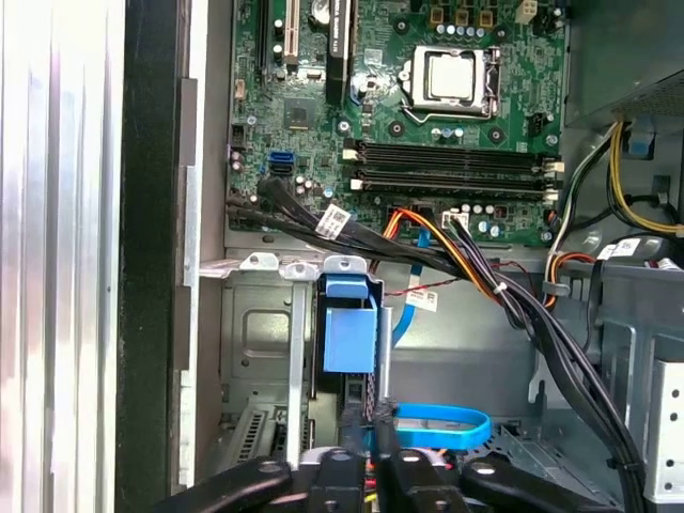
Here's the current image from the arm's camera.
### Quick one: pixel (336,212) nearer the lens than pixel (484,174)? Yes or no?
Yes

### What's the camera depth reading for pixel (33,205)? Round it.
0.32 m

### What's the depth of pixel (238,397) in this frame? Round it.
0.32 m

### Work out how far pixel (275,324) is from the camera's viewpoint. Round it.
0.33 m

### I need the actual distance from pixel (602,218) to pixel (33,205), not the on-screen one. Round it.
0.43 m

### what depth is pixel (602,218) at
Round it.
0.33 m

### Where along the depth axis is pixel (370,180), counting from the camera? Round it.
0.30 m

